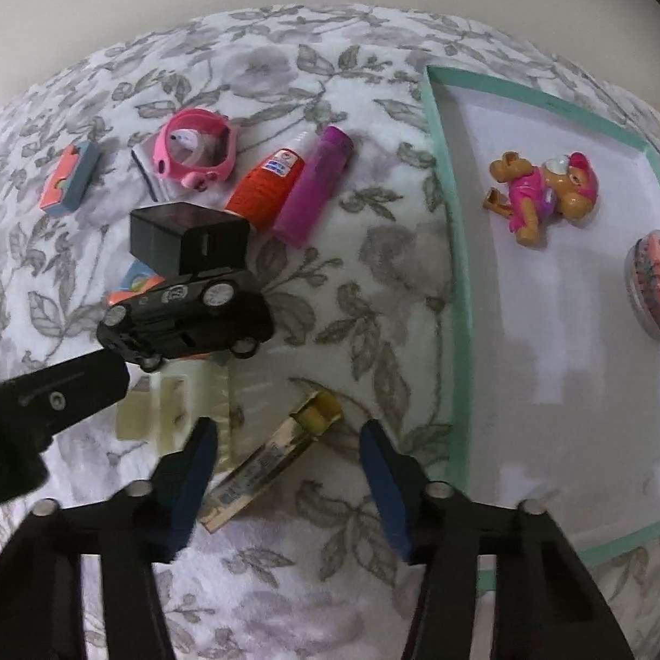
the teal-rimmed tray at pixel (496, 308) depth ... 14.1 cm
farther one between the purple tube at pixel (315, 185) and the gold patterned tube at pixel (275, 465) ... The purple tube
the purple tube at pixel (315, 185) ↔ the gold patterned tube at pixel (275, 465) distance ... 13.9 cm
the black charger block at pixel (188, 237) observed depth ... 12.9 cm
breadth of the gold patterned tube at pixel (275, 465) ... 1.3 cm
